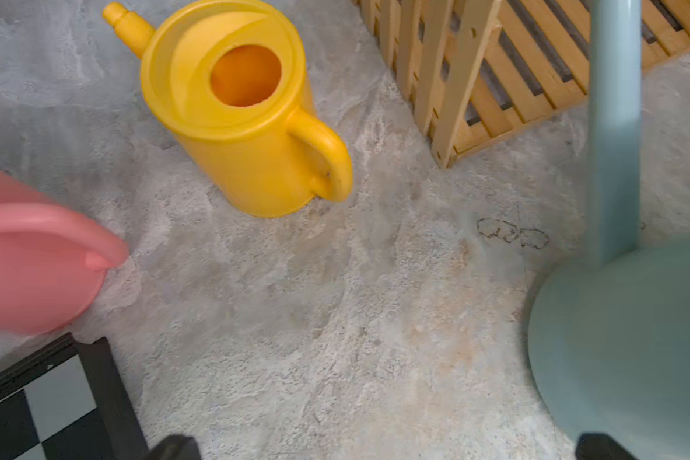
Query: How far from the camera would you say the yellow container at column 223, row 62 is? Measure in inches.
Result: 9.1
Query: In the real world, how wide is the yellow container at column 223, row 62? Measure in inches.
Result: 3.2
